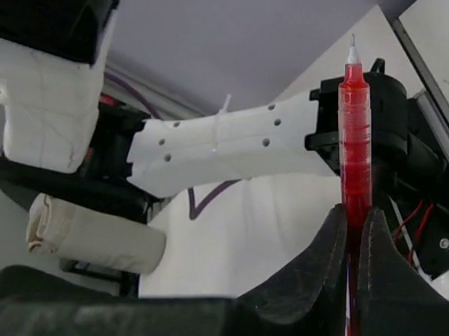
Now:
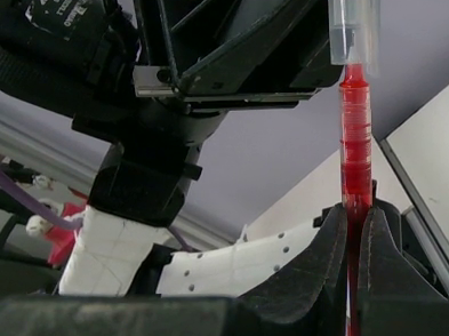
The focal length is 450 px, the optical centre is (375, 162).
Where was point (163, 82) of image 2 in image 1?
moved
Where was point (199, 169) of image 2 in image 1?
moved
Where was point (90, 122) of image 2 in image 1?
moved
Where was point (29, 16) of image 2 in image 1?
moved
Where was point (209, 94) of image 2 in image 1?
moved
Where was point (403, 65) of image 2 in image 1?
out of view
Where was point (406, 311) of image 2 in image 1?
on the gripper
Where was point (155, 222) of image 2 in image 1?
moved
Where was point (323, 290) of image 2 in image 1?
on the gripper
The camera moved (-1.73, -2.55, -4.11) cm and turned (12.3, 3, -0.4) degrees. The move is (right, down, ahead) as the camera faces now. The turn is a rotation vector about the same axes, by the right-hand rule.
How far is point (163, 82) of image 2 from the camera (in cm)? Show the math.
Same point in image 1: it moved, so can't triangulate
Depth by eye ≈ 17.0 cm
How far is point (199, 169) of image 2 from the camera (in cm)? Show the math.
Same point in image 1: it moved, so can't triangulate
Depth by eye ≈ 30.7 cm
